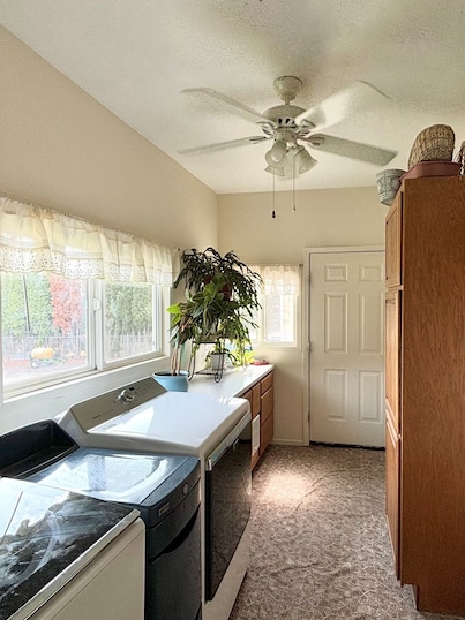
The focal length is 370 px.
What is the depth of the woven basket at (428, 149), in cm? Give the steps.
Edge pixels: (411, 147), (455, 147)
Real size ≈ 20.6 cm
Size in the image = 455 − 411 = 44 px
Distance from the camera = focal length × real size / size in the image = 370 × 20.6 / 44 = 173.2 cm
